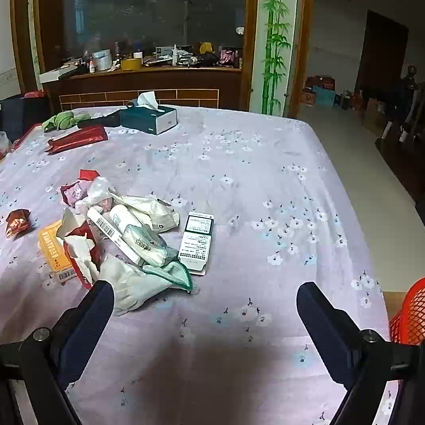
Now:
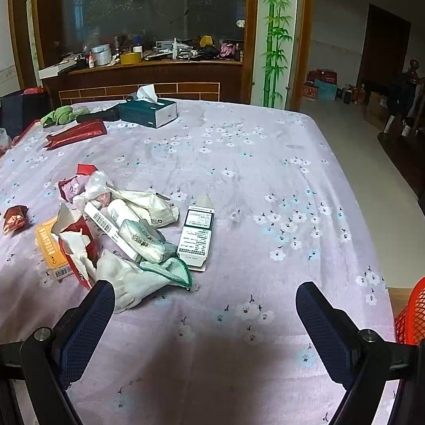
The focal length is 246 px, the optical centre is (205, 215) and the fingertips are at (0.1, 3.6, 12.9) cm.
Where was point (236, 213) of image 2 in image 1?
[235, 219]
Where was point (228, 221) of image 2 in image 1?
[227, 226]
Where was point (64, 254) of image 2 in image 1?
[69, 257]
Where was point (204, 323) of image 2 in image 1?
[204, 325]
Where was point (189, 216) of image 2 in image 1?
[189, 222]
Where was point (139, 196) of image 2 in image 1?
[141, 201]
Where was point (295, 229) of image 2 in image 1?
[292, 235]
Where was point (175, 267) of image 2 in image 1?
[176, 271]
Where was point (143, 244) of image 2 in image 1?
[146, 249]
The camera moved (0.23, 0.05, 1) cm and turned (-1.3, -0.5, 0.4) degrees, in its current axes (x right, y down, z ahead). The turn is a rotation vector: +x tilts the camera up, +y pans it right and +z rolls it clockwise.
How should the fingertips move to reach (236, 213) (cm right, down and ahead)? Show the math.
Same point in image 1: (235, 219)
Lens distortion: small
With the camera's turn undone = (235, 219) rotated by (1.3, 0.5, -0.4) degrees = (237, 213)
Parallax in x = 237 - 236 = 1 px, too small to triangulate
Depth by eye: about 36.9 cm
Right of the camera: about 4.8 cm
Down from the camera: about -0.3 cm
Offset = (right, down, depth) - fingertips = (4.8, -0.3, 36.9) - (0.1, 3.6, 12.9) = (4.7, -3.9, 24.0) cm
Between the fingers? no
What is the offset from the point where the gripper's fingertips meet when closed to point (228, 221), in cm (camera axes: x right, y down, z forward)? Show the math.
Same point in image 1: (227, 226)
Lens distortion: small
With the camera's turn undone = (227, 226) rotated by (1.3, 0.5, -0.4) degrees = (229, 220)
Parallax in x = 229 - 228 = 1 px, too small to triangulate
Depth by eye: about 35.7 cm
Right of the camera = (x - centre x) * depth / focal length = (228 - 205) * 35.7 / 246 = 3.3 cm
Down from the camera = (y - centre y) * depth / focal length = (221 - 215) * 35.7 / 246 = 0.9 cm
Offset = (right, down, depth) - fingertips = (3.3, 0.9, 35.7) - (0.1, 3.6, 12.9) = (3.2, -2.7, 22.8) cm
Between the fingers? no
